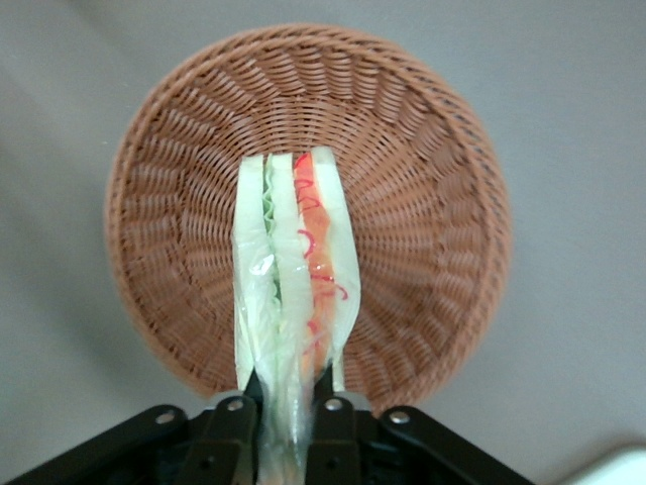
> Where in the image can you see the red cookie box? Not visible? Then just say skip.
skip
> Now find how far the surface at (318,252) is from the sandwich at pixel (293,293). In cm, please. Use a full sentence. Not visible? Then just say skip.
The sandwich at pixel (293,293) and the surface at (318,252) are 1.9 centimetres apart.
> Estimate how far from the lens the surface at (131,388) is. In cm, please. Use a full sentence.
The camera's distance to the surface at (131,388) comes out to 38.4 centimetres.
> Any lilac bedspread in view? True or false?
false
